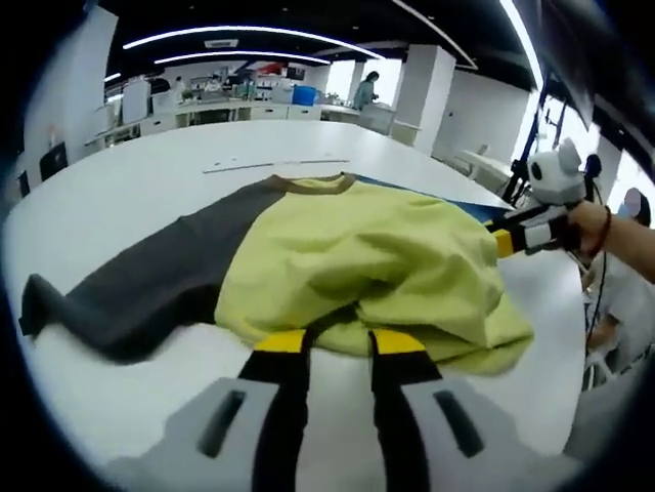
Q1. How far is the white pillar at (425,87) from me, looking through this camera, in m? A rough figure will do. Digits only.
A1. 3.14

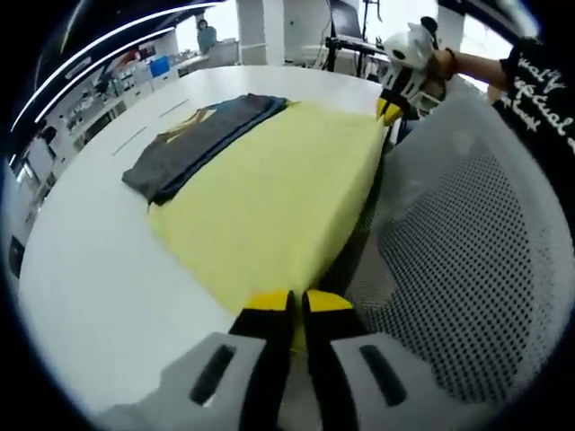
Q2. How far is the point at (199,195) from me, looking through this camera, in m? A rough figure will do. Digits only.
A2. 0.21

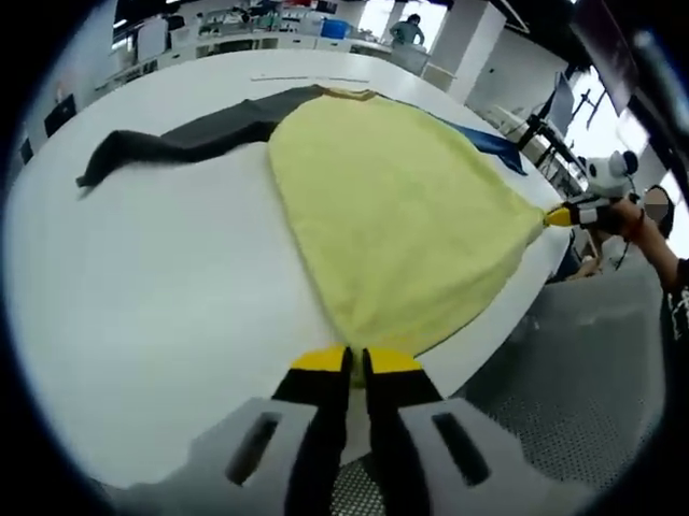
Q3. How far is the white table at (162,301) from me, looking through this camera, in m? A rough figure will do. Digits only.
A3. 0.11

